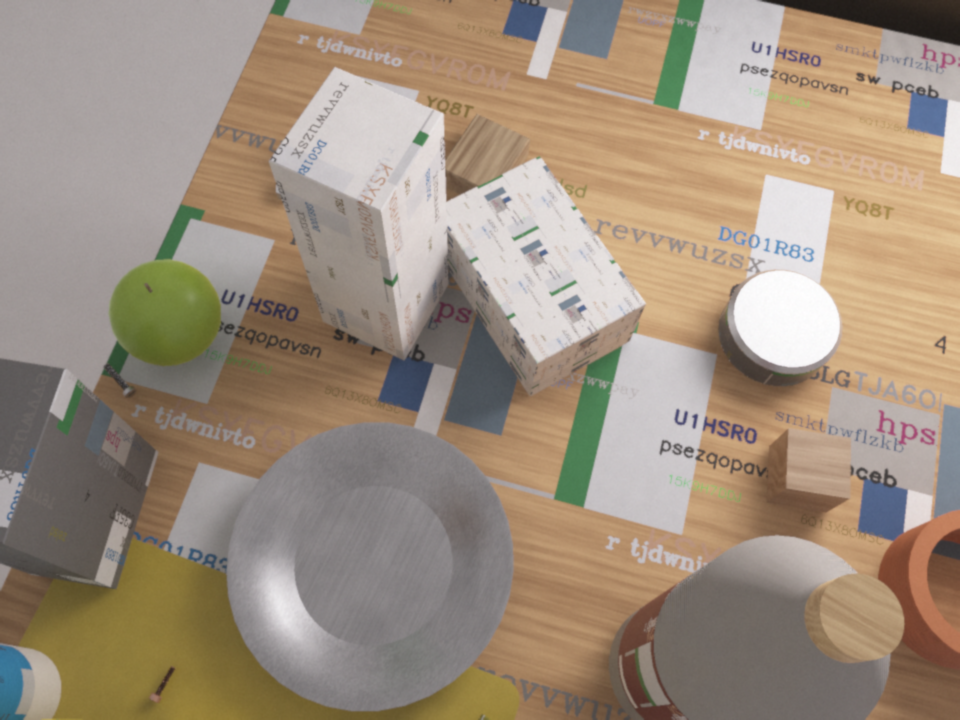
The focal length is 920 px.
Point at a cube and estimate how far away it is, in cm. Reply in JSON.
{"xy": [809, 470], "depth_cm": 62.4}
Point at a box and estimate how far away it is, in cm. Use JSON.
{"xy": [538, 275], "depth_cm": 64.7}
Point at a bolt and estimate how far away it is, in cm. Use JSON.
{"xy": [158, 692], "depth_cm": 59.7}
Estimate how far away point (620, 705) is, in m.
0.61
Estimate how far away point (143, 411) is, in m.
0.68
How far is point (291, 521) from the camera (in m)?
0.64
